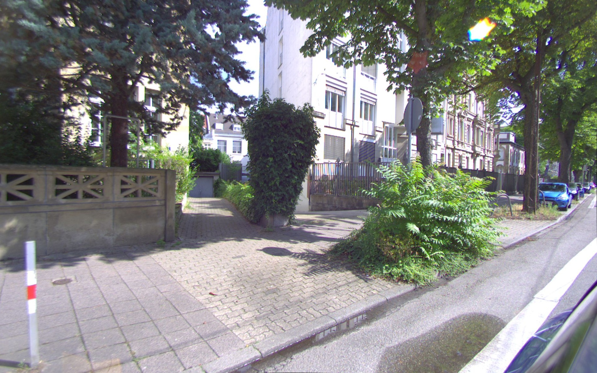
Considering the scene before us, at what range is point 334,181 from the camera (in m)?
16.9

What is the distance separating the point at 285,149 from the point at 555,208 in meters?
13.9

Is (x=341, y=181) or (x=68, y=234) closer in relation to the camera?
(x=68, y=234)

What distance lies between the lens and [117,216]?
553cm

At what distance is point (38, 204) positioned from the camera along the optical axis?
4.79 metres

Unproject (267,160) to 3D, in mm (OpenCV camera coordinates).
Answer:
(-648, -526, 7523)

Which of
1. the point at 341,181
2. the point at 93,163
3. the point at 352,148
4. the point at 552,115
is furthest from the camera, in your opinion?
the point at 552,115

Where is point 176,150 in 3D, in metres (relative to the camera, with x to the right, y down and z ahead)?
(-4.67, -1.25, 12.22)

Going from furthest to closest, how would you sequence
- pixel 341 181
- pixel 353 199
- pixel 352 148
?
pixel 352 148 > pixel 341 181 > pixel 353 199

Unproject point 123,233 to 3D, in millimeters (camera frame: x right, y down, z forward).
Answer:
(-3113, 888, 5636)

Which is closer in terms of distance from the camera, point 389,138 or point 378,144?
point 378,144

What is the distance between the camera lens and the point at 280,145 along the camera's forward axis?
756cm

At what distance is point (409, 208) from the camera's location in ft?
16.9

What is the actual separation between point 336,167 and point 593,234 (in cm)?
1017

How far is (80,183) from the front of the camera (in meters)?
5.18

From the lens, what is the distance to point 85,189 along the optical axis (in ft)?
17.2

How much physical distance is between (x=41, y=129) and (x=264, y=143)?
5.15m

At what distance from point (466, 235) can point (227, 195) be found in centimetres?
1292

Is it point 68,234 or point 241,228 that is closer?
point 68,234

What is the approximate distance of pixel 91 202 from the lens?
5.27 m

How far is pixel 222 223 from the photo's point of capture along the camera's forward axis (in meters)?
8.44

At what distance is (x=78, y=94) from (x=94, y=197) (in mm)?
2899

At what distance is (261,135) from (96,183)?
371cm
